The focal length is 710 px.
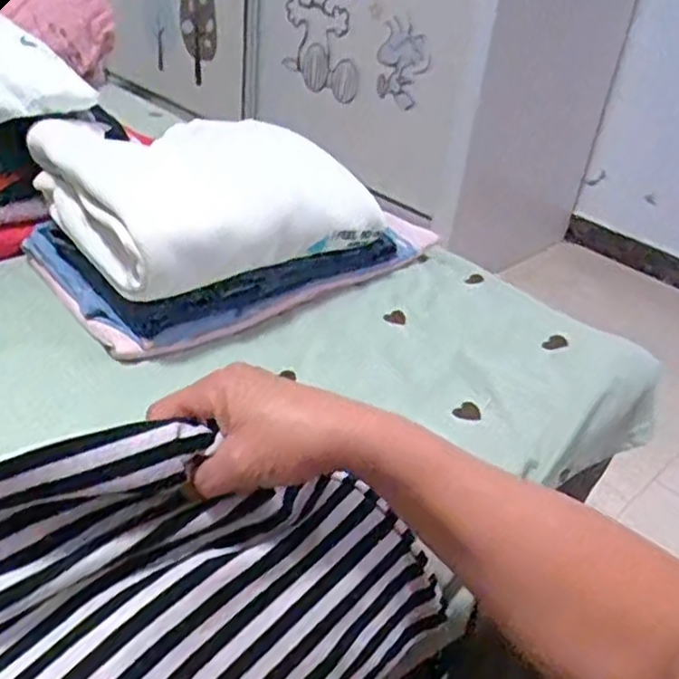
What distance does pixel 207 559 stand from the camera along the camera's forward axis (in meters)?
0.42

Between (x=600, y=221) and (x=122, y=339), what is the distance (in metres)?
1.71

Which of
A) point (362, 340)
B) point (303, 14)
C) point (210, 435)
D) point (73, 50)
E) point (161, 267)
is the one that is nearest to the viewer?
point (210, 435)

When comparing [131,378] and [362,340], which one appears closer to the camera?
[131,378]

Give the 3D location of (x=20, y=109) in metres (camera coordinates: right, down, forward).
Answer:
(-0.299, -0.216, 0.670)

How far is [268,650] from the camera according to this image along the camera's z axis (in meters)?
0.42

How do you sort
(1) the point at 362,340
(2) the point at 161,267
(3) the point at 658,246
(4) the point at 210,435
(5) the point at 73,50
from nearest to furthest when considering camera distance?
(4) the point at 210,435, (2) the point at 161,267, (1) the point at 362,340, (5) the point at 73,50, (3) the point at 658,246

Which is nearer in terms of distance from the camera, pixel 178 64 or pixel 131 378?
pixel 131 378

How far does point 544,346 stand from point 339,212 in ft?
0.78

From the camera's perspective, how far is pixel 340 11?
1.65 metres

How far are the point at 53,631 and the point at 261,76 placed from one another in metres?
1.79

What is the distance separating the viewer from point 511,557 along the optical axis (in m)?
0.38

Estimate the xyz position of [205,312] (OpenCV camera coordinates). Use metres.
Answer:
(-0.122, -0.024, 0.655)

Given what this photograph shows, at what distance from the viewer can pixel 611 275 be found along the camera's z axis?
200.5 centimetres

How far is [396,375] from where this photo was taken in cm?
66.7

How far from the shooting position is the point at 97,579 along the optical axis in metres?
0.40

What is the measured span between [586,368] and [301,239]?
0.965 feet

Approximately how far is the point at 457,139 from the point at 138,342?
1.37 meters

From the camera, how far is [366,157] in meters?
2.00

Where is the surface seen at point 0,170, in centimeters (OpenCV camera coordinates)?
(-33.3, -16.6, 70.3)

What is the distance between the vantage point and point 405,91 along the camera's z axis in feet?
5.46

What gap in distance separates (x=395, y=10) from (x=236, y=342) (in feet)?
3.77

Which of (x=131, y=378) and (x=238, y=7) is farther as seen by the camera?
(x=238, y=7)
